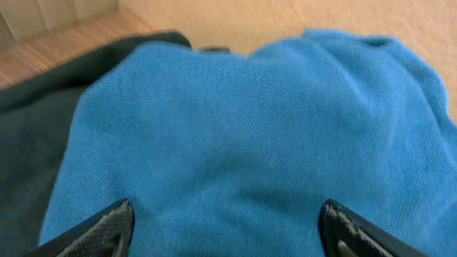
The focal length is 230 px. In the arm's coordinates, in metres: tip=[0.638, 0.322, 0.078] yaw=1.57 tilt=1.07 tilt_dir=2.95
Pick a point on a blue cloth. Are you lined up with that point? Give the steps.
Blue cloth: pixel (249, 143)
Spot straight below the gripper: (226, 211)
Offset right in the picture ≈ 0.002 m
Offset up in the picture ≈ 0.021 m
Picture right, in the arm's axes = (cos(yaw), sin(yaw)) = (cos(1.57), sin(1.57)) = (0.001, 1.000)
Picture up, in the arm's axes = (-sin(yaw), cos(yaw)) = (-1.000, 0.001)
Move = offset right × picture right + offset up × picture up = 0.002 × (0.001, 1.000) + 0.021 × (-1.000, 0.001) = (-0.021, 0.002) m
Goal = tip + move = (0.638, 0.322) + (-0.021, 0.002) = (0.617, 0.324) m
Distance to move = √((-0.021)² + 0.002²) = 0.021 m
Lined up (within 0.02 m)? 0.021 ≥ 0.02, so no
